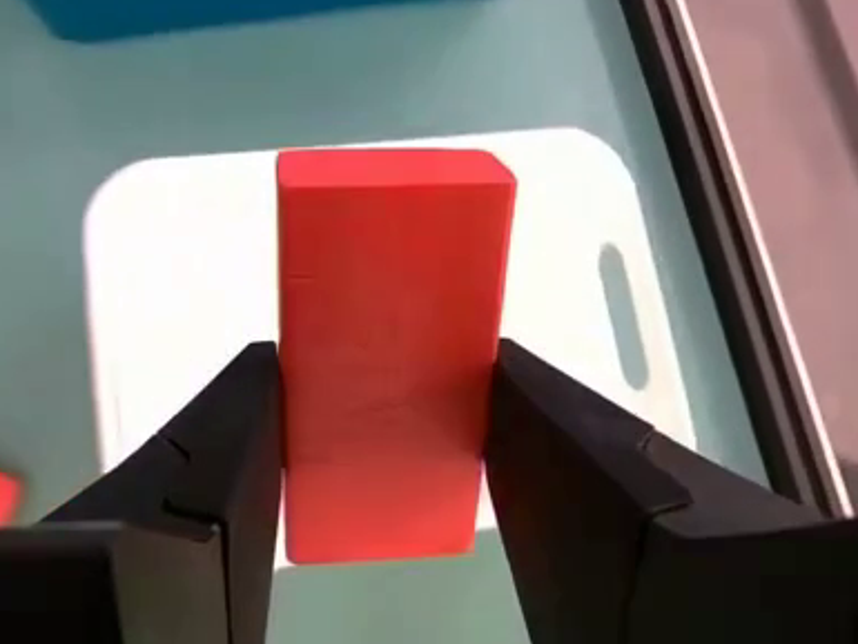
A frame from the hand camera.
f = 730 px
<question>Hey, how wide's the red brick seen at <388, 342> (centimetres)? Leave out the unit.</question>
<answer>2.8</answer>
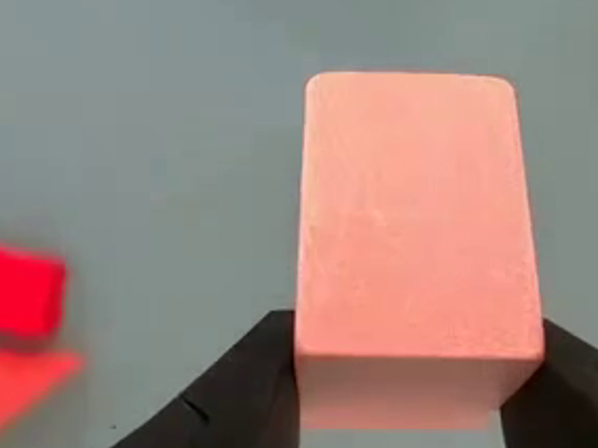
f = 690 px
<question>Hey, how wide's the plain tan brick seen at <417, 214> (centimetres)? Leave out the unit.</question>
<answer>2.9</answer>
